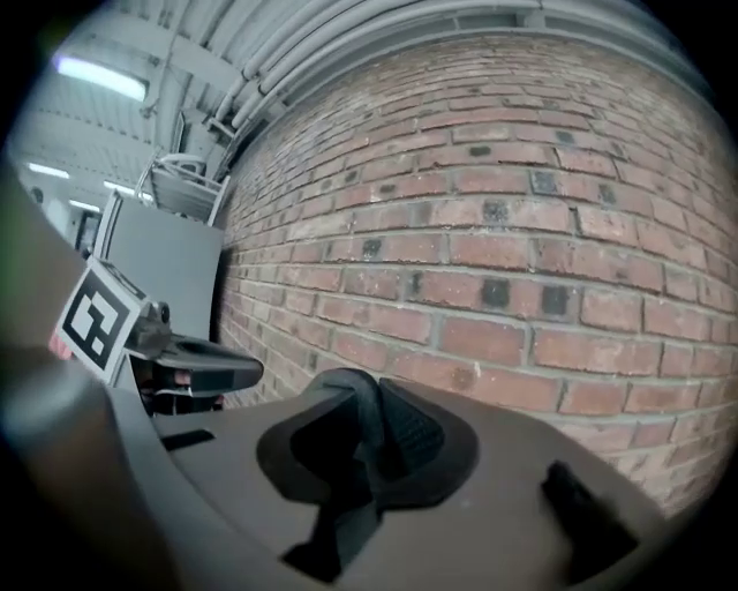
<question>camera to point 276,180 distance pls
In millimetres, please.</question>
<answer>Roughly 575 mm.</answer>
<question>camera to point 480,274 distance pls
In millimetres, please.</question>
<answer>Roughly 211 mm.</answer>
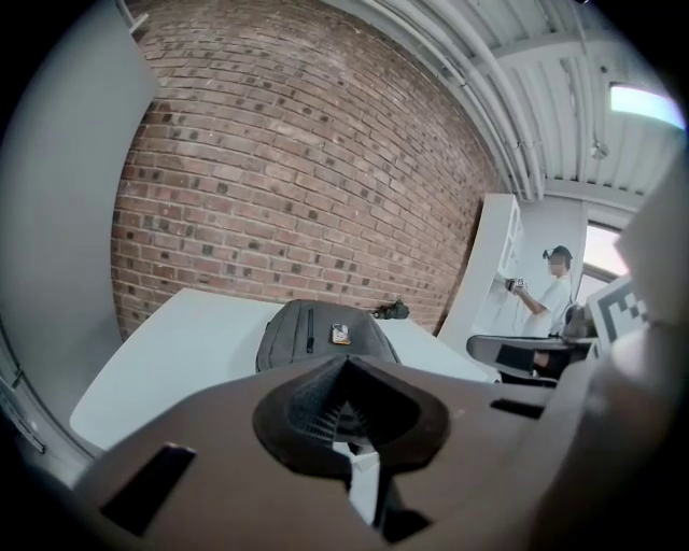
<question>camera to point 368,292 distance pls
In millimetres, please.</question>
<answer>Roughly 892 mm.</answer>
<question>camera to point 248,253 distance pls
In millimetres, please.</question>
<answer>Roughly 583 mm.</answer>
